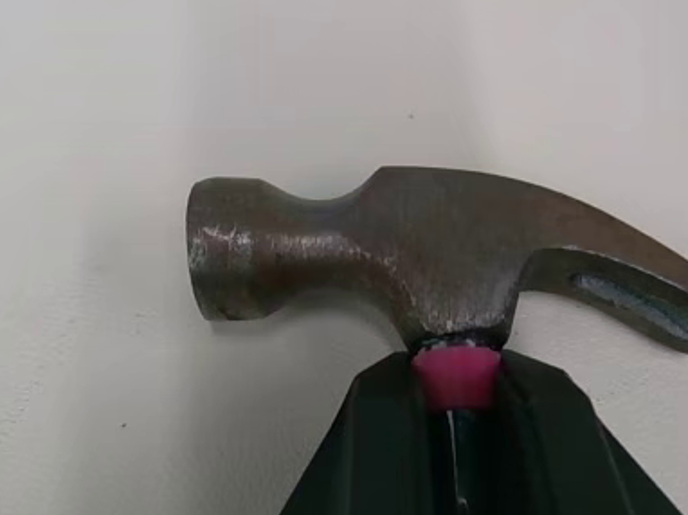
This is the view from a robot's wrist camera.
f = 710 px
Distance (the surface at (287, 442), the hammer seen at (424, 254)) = 3 centimetres.
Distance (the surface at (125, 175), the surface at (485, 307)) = 6 centimetres.
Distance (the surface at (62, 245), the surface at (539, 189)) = 7 centimetres.
